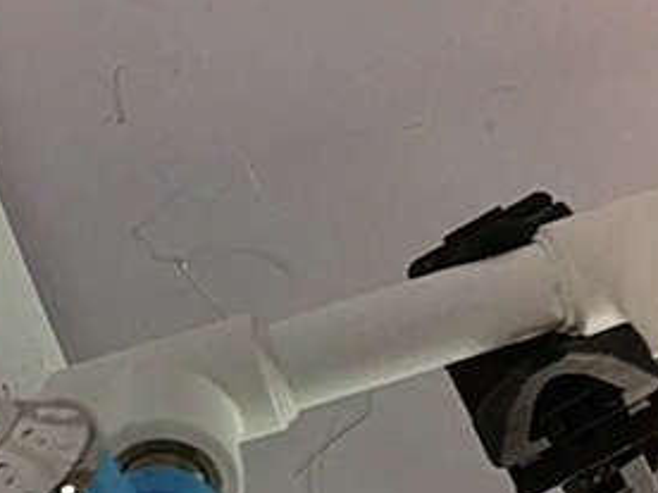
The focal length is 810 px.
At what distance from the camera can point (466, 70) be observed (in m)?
0.638

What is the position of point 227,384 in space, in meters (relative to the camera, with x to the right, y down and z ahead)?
(-0.025, 0.034, 0.197)

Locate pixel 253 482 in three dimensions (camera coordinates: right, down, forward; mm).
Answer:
(-63, 201, 670)

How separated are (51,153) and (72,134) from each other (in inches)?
0.89

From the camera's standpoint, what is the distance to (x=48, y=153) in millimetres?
606

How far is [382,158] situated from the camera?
643 millimetres

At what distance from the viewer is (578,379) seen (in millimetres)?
253

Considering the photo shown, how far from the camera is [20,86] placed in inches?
23.44

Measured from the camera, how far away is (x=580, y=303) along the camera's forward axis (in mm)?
206

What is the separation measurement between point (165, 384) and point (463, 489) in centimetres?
55.9

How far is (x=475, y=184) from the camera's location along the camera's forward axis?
654 mm

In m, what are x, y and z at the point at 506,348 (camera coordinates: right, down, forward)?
(0.052, 0.029, 0.230)

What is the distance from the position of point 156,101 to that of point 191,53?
0.151ft

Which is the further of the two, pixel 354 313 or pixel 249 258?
pixel 249 258

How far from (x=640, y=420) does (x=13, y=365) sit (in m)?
0.389

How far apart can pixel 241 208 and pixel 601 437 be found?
0.405 metres

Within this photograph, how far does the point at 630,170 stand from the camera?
664 millimetres

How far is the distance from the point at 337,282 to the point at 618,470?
32.5 centimetres

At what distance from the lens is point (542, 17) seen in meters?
0.637
